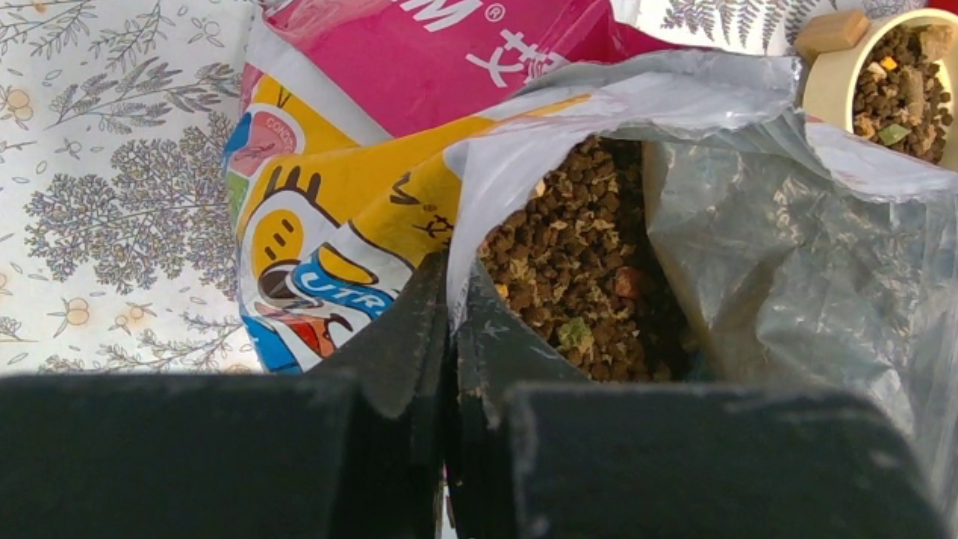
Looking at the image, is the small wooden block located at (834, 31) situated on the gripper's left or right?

right

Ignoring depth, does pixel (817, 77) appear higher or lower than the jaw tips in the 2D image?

higher

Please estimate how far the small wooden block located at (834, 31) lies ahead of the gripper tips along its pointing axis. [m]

~0.265 metres

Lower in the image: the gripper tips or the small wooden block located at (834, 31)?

the gripper tips

